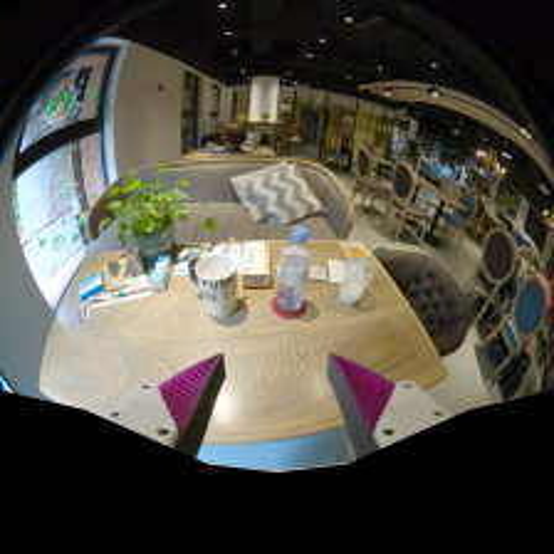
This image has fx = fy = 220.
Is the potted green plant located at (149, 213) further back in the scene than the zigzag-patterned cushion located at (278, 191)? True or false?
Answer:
false
